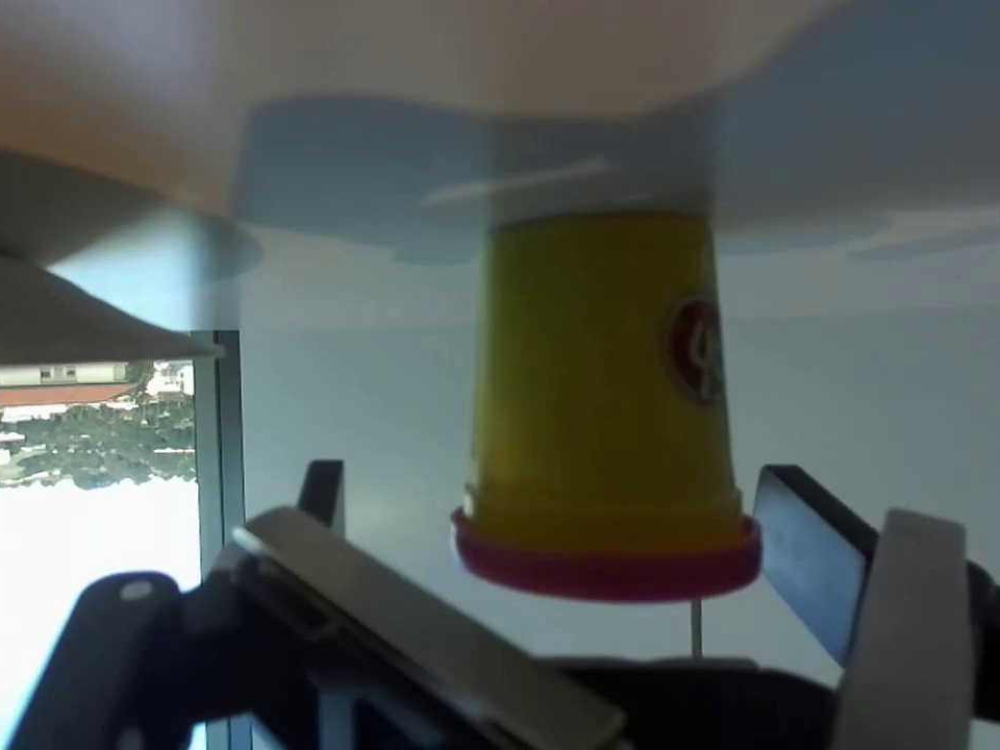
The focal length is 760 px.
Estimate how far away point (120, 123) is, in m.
0.073
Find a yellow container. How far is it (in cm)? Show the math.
Pixel: (600, 517)
Edges: (607, 215), (607, 598)
Span in pixels = 598 − 215 = 383 px
Real span ≈ 6.0 cm
Distance = focal length × real span / span in pixels = 760 × 6.0 / 383 = 11.9 cm
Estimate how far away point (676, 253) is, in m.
0.123
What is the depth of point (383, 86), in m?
0.064
